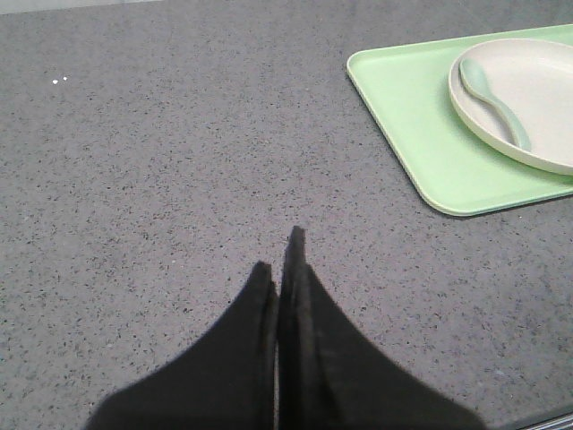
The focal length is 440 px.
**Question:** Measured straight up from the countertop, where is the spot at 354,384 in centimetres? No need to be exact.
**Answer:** Its height is 24 centimeters.

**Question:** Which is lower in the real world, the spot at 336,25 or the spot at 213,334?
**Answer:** The spot at 336,25 is lower.

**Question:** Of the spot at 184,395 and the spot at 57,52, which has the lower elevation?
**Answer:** The spot at 57,52 is lower.

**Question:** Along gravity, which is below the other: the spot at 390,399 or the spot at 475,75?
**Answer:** It's the spot at 475,75.

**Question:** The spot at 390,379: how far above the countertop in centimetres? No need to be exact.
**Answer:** It's 24 centimeters up.

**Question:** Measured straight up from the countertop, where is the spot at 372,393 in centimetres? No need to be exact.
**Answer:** Its height is 25 centimeters.

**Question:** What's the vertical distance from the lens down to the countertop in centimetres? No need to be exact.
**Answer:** The camera is at 31 centimeters.

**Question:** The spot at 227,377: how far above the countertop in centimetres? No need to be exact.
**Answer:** Its height is 24 centimeters.

